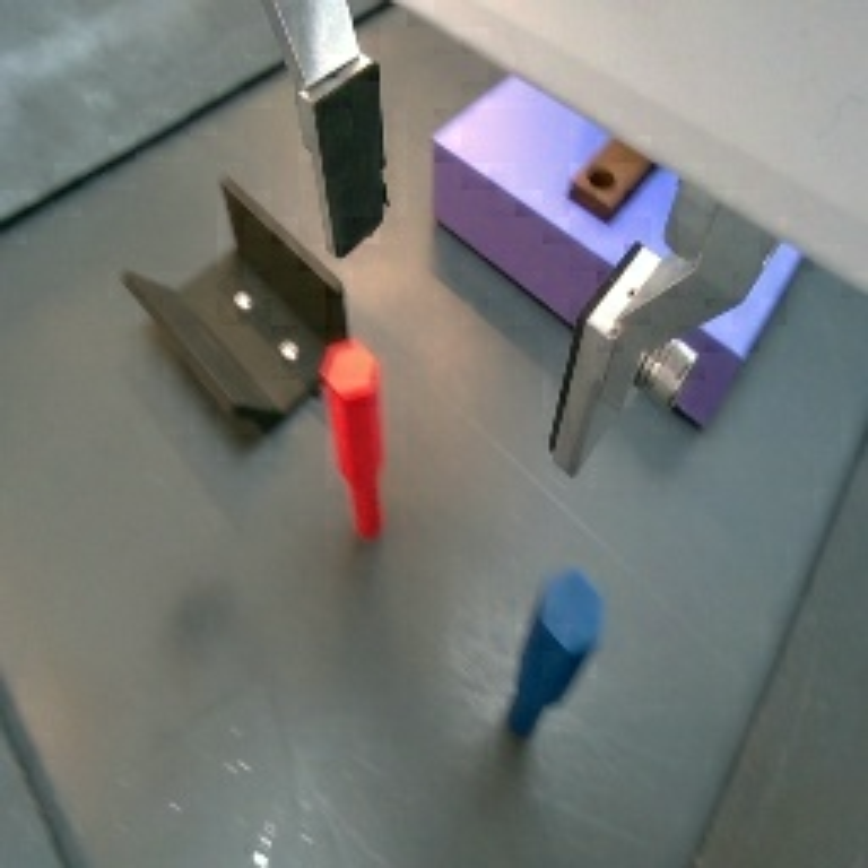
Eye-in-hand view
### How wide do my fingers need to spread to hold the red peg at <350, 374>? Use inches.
approximately 0.8 in

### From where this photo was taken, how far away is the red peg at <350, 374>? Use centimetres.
approximately 21.9 cm

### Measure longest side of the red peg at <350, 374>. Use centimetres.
approximately 9.6 cm

